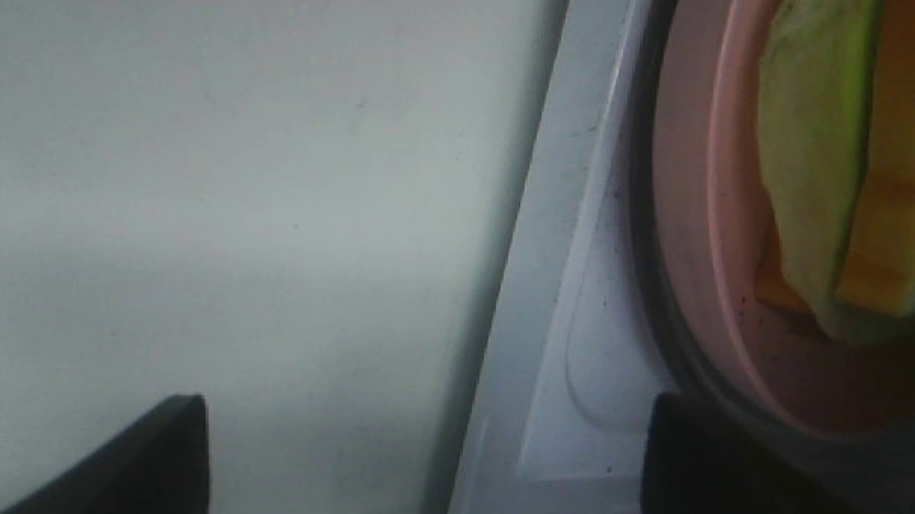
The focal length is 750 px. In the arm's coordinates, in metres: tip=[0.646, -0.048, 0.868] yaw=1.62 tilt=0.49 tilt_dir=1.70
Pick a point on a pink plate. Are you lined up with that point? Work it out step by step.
Pink plate: at (832, 389)
Going straight down, the gripper lands at: (229, 244)
Offset right in the picture ≈ 0.181 m
Offset up in the picture ≈ -0.056 m
Picture right, in the arm's axes = (cos(yaw), sin(yaw)) = (cos(1.62), sin(1.62)) = (-0.049, 0.999)
Picture up, in the arm's axes = (-sin(yaw), cos(yaw)) = (-0.999, -0.049)
Move = offset right · picture right + offset up · picture up = 0.181 · (-0.049, 0.999) + (-0.056) · (-0.999, -0.049) = (0.047, 0.184) m
New position = tip + move = (0.646, -0.048) + (0.047, 0.184) = (0.693, 0.136) m
Distance to move = √(0.047² + 0.184²) = 0.190 m
Lined up (within 0.02 m)? 0.190 ≥ 0.02, so no
